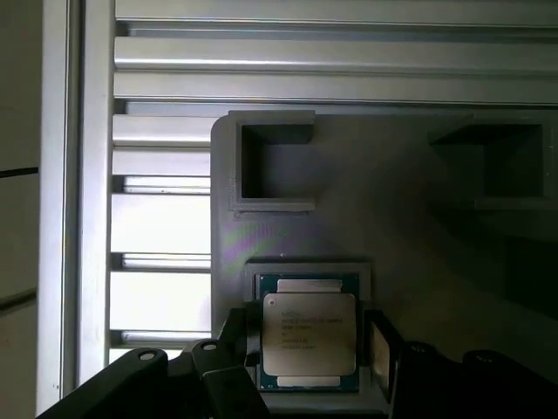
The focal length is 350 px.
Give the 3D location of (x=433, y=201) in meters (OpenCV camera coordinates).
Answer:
(0.076, -0.006, 0.168)

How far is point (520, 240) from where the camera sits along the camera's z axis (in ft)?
0.526

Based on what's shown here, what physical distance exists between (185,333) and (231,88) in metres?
0.127

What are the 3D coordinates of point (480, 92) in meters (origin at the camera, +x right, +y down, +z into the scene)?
(0.103, -0.062, 0.175)

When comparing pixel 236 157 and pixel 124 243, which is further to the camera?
pixel 124 243

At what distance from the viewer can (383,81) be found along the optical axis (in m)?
0.175

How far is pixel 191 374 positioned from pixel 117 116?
5.31 inches

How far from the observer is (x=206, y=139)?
17.5 centimetres

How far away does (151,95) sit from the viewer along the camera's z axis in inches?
6.91

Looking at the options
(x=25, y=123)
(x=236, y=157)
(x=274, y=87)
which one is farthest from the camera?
(x=25, y=123)

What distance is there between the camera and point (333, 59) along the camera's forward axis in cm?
17.5

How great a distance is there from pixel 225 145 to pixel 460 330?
14.7cm

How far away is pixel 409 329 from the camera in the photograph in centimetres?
16.9

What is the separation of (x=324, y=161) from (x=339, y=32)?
0.071 meters

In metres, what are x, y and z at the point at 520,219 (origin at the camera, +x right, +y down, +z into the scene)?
(0.119, 0.003, 0.169)

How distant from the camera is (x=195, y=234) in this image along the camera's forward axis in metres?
0.176

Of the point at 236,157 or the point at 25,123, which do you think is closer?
the point at 236,157

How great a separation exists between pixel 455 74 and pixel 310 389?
6.74 inches

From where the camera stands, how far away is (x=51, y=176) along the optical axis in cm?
17.4

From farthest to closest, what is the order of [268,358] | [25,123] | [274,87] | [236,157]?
1. [25,123]
2. [274,87]
3. [268,358]
4. [236,157]

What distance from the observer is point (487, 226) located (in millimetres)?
169

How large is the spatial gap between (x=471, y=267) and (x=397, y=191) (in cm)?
5.3

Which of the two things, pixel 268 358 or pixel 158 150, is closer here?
pixel 268 358
